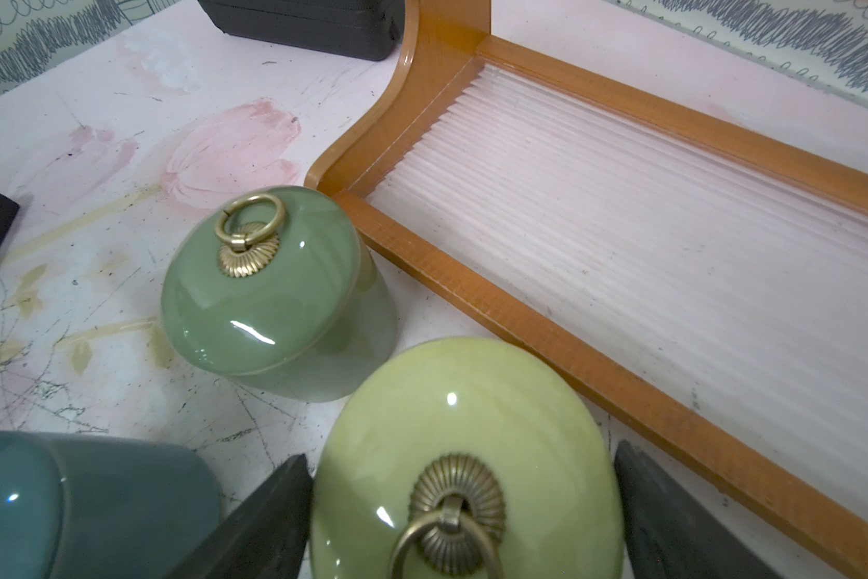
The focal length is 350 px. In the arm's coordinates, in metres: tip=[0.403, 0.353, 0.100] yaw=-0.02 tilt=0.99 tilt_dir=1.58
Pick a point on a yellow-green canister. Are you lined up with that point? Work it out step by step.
Yellow-green canister: pixel (468, 415)
Going straight down, the gripper lands at: (462, 470)
Error right in the picture ≈ 0.002 m
Error up in the picture ≈ 0.010 m
Picture right, in the arm's axes = (cos(yaw), sin(yaw)) = (cos(-0.02), sin(-0.02)) = (1.000, -0.020)
Picture up, in the arm's axes = (-sin(yaw), cos(yaw)) = (0.020, 1.000)
Move = error right × picture right + error up × picture up = 0.002 × (1.000, -0.020) + 0.010 × (0.020, 1.000) = (0.002, 0.010) m
New position = tip + move = (0.403, 0.353) + (0.002, 0.010) = (0.405, 0.363) m
Distance to move = √(0.002² + 0.010²) = 0.010 m
Lined up (within 0.02 m)? 0.010 < 0.02, so yes
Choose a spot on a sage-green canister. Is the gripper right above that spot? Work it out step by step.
Sage-green canister: pixel (268, 290)
Going straight down, the gripper lands at: (462, 470)
Error right in the picture ≈ -0.067 m
Error up in the picture ≈ 0.049 m
Picture right, in the arm's axes = (cos(yaw), sin(yaw)) = (cos(-0.02), sin(-0.02)) = (1.000, -0.020)
Picture up, in the arm's axes = (-sin(yaw), cos(yaw)) = (0.020, 1.000)
Move = error right × picture right + error up × picture up = -0.067 × (1.000, -0.020) + 0.049 × (0.020, 1.000) = (-0.066, 0.050) m
New position = tip + move = (0.403, 0.353) + (-0.066, 0.050) = (0.337, 0.403) m
Distance to move = √((-0.066)² + 0.050²) = 0.083 m
Lined up (within 0.02 m)? 0.083 ≥ 0.02, so no
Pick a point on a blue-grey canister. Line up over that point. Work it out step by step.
Blue-grey canister: pixel (75, 501)
Going straight down, the gripper lands at: (462, 470)
Error right in the picture ≈ -0.120 m
Error up in the picture ≈ -0.009 m
Picture right, in the arm's axes = (cos(yaw), sin(yaw)) = (cos(-0.02), sin(-0.02)) = (1.000, -0.020)
Picture up, in the arm's axes = (-sin(yaw), cos(yaw)) = (0.020, 1.000)
Move = error right × picture right + error up × picture up = -0.120 × (1.000, -0.020) + (-0.009) × (0.020, 1.000) = (-0.120, -0.007) m
New position = tip + move = (0.403, 0.353) + (-0.120, -0.007) = (0.283, 0.346) m
Distance to move = √((-0.120)² + (-0.007)²) = 0.120 m
Lined up to begin with (within 0.02 m)? 0.120 ≥ 0.02, so no
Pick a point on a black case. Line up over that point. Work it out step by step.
Black case: pixel (301, 4)
Going straight down, the gripper lands at: (462, 470)
Error right in the picture ≈ -0.134 m
Error up in the picture ≈ 0.308 m
Picture right, in the arm's axes = (cos(yaw), sin(yaw)) = (cos(-0.02), sin(-0.02)) = (1.000, -0.020)
Picture up, in the arm's axes = (-sin(yaw), cos(yaw)) = (0.020, 1.000)
Move = error right × picture right + error up × picture up = -0.134 × (1.000, -0.020) + 0.308 × (0.020, 1.000) = (-0.128, 0.311) m
New position = tip + move = (0.403, 0.353) + (-0.128, 0.311) = (0.275, 0.664) m
Distance to move = √((-0.128)² + 0.311²) = 0.336 m
Lined up to begin with (within 0.02 m)? 0.336 ≥ 0.02, so no
